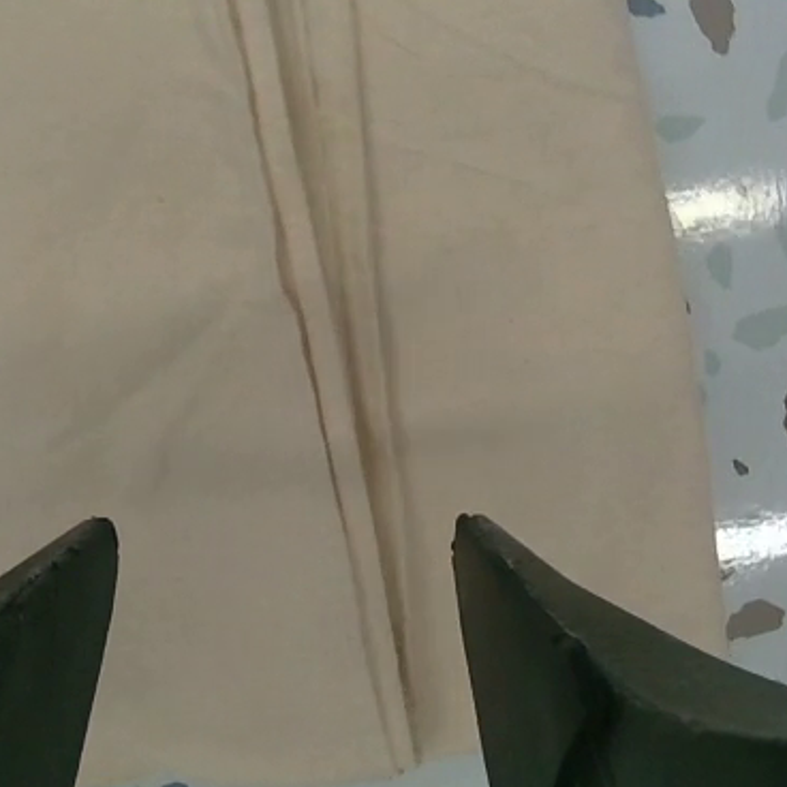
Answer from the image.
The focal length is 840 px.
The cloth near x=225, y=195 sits 22.7 centimeters from the camera.
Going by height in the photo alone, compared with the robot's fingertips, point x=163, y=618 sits lower.
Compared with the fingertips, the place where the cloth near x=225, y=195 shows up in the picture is higher.
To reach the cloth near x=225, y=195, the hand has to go left.
